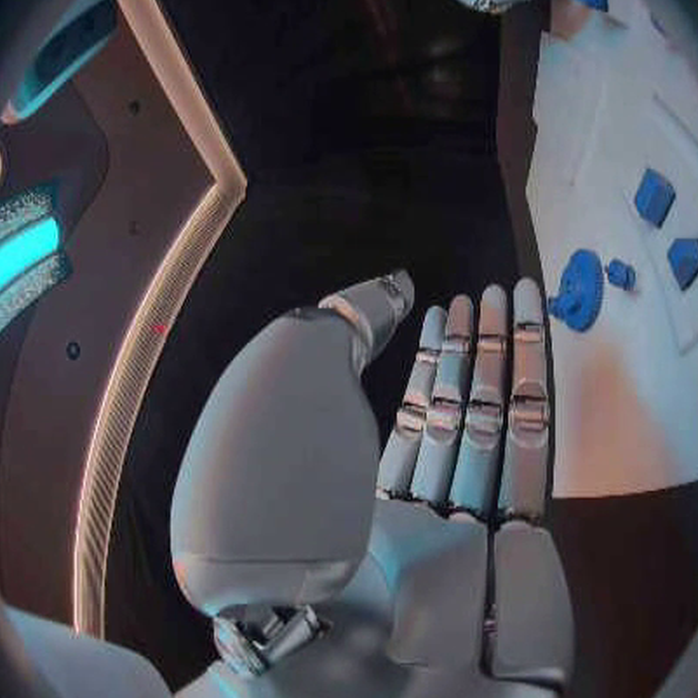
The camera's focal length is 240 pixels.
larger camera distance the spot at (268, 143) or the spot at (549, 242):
spot at (268, 143)
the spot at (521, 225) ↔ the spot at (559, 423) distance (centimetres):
32.9
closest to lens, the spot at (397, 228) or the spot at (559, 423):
spot at (559, 423)
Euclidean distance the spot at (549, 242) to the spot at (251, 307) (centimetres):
109.5
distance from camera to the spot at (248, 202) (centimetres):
141.3
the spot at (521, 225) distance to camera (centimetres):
35.8
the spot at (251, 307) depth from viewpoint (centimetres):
105.4
